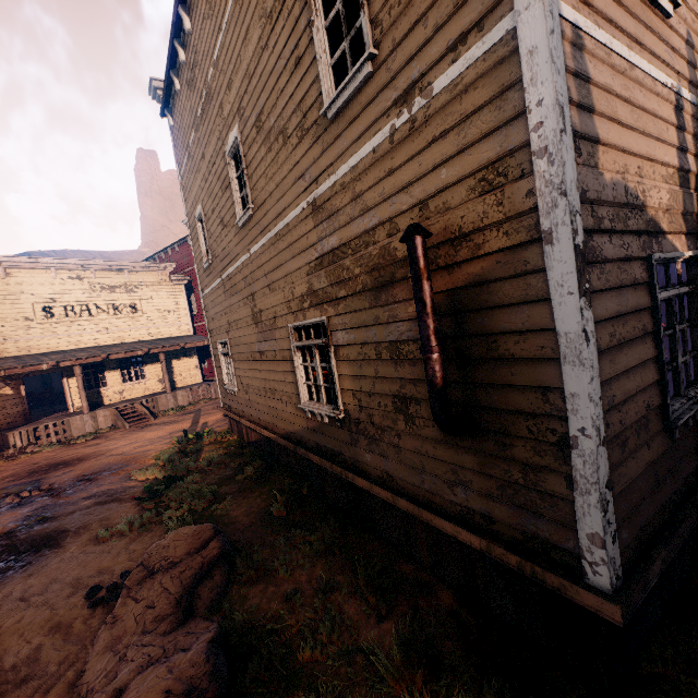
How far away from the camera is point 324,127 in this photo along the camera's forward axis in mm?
4367

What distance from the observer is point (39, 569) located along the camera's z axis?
5.79 meters

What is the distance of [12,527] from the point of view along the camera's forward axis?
7.63 m

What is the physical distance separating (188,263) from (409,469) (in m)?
25.5

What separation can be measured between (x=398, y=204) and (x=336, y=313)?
179 centimetres

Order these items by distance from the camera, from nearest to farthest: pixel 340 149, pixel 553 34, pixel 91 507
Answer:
pixel 553 34 → pixel 340 149 → pixel 91 507

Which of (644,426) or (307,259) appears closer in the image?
(644,426)

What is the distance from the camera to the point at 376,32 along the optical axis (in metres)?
3.38

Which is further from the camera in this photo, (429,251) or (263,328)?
(263,328)

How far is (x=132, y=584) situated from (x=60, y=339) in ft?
59.7

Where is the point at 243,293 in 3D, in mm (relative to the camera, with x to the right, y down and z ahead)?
(-2488, -1302, 8250)

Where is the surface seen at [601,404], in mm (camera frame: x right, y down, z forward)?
(1748, 381, 2416)

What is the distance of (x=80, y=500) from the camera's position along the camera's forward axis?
8.58 meters

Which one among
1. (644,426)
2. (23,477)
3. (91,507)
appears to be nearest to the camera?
(644,426)

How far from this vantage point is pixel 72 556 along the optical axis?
19.7 feet

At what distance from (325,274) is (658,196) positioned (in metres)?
3.62

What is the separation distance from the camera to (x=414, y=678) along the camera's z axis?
3.04 m

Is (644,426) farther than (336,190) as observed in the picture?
No

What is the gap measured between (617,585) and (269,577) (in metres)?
3.96

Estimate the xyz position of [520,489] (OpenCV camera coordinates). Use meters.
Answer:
(1.44, 1.17, 2.92)

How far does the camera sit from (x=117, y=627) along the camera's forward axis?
161 inches

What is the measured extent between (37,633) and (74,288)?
18977 mm

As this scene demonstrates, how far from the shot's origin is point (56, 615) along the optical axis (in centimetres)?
463
